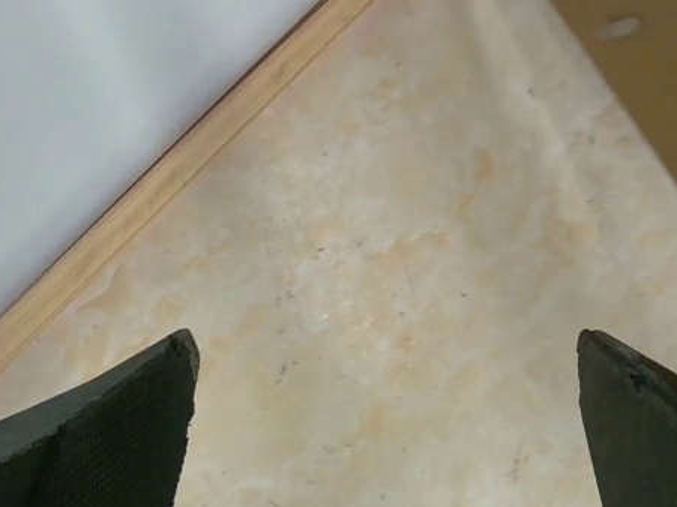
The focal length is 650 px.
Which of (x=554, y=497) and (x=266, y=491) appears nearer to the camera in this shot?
(x=266, y=491)

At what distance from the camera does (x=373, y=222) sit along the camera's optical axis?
35.2 centimetres

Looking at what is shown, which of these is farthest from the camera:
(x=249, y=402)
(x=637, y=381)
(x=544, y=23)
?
(x=544, y=23)

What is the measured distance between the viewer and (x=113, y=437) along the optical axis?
104mm

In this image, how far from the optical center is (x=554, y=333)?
40.7 cm

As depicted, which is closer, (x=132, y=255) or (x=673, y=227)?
(x=132, y=255)

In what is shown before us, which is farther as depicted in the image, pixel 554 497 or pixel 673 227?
pixel 673 227

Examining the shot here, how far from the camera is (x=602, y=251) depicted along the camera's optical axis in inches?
16.53

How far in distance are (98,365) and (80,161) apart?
91 mm

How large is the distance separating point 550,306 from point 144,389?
33.3 centimetres

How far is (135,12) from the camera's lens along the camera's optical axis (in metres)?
0.298

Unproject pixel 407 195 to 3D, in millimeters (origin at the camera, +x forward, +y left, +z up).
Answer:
(359, -39, 32)

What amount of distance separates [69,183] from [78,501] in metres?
0.223

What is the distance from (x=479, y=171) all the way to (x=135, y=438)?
11.79 inches

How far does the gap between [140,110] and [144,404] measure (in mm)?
212

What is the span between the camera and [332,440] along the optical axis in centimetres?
34.9

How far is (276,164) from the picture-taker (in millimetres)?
329

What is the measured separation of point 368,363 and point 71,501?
27.2cm

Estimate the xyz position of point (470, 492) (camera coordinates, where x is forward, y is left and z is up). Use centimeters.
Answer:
(38.8, -8.1, -14.6)

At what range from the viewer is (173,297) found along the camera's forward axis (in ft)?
1.024

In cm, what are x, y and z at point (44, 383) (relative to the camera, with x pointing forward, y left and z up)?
(29.2, 12.8, -5.7)

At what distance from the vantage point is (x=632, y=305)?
1.424 ft

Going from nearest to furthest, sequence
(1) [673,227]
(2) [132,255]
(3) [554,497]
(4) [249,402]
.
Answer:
1. (2) [132,255]
2. (4) [249,402]
3. (3) [554,497]
4. (1) [673,227]
